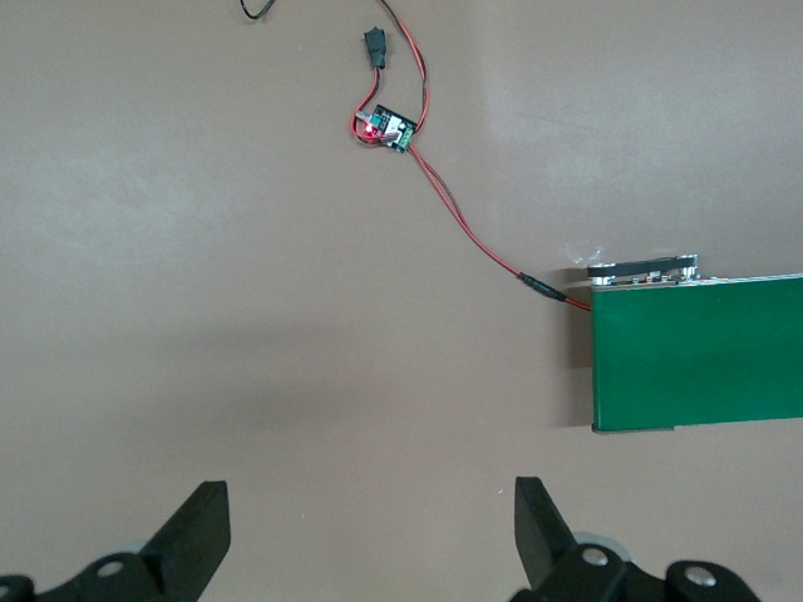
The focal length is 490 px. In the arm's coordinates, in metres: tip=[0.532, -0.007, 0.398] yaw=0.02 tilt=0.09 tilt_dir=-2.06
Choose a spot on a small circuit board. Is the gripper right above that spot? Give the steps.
Small circuit board: pixel (385, 122)
Going straight down, the gripper lands at: (412, 301)
Offset right in the picture ≈ -0.026 m
Offset up in the picture ≈ 0.198 m
Picture right, in the arm's axes = (cos(yaw), sin(yaw)) = (cos(0.02), sin(0.02)) = (1.000, 0.020)
Picture up, in the arm's axes = (-sin(yaw), cos(yaw)) = (-0.020, 1.000)
Move = offset right × picture right + offset up × picture up = -0.026 × (1.000, 0.020) + 0.198 × (-0.020, 1.000) = (-0.030, 0.197) m
Target = tip + move = (0.532, -0.007) + (-0.030, 0.197) = (0.502, 0.190) m
Length of the move = √((-0.030)² + 0.197²) = 0.199 m
Lined up (within 0.02 m)? 0.199 ≥ 0.02, so no
